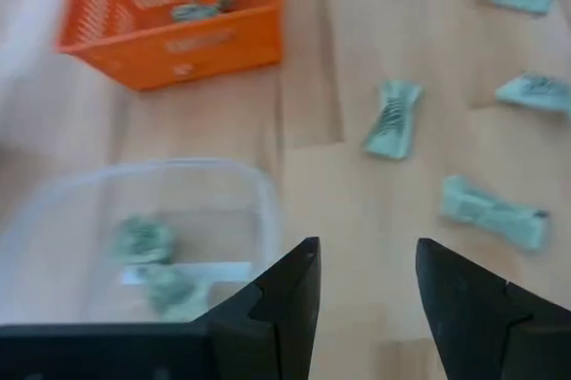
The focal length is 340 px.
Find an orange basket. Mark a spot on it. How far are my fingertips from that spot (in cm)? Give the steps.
Where the fingertips would meet: pixel (369, 253), depth ≈ 11.0 cm
Orange basket: pixel (150, 52), depth ≈ 22.8 cm
Forward = object depth − fingertip depth = 22.8 − 11.0 = 11.8 cm
Right of the fingertips ≈ -13.6 cm
Down from the fingertips ≈ -11.4 cm
Straight-line distance = √(forward² + right² + down²) = √(11.8² + (-13.6)² + (-11.4)²) = 21.3 cm
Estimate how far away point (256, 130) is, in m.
0.25
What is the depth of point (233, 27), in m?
0.23
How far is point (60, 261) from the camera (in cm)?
22.2
